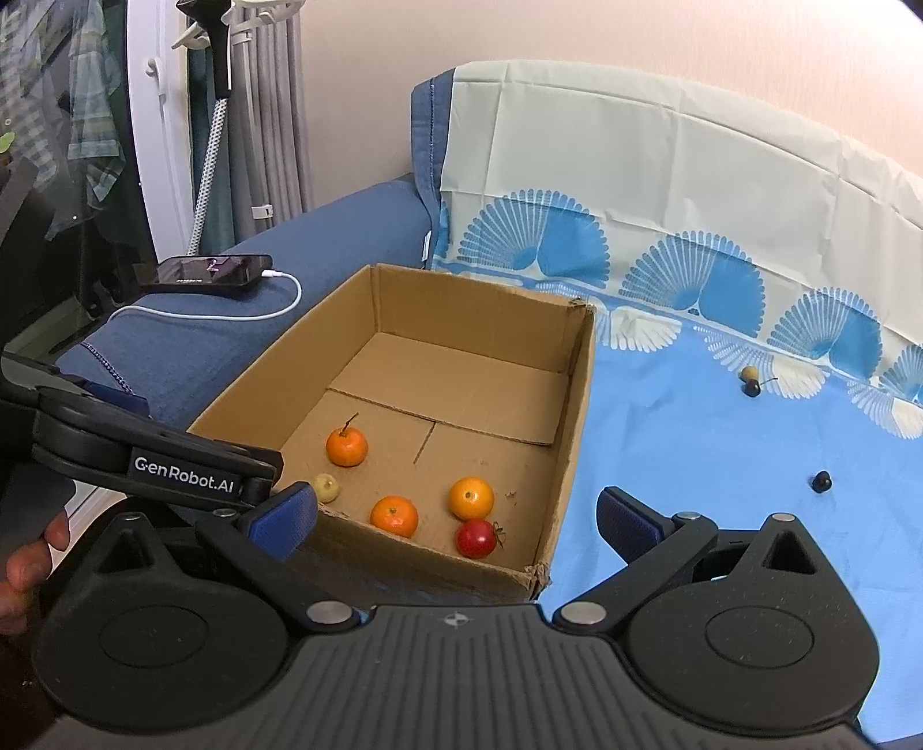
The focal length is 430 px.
[INFO] the small orange fruit @ (469, 495) physical width: 1.5 inches
[INFO] the pale small fruit @ (325, 485) camera distance: 14.2 inches
[INFO] straight-line distance the small orange fruit @ (469, 495) to the pale small fruit @ (325, 485): 5.0 inches
[INFO] d(the cardboard box @ (460, 376), the dark fruit @ (822, 483)): 19.4 inches
[INFO] closer to viewer the small orange fruit @ (469, 495) vs the cardboard box: The small orange fruit
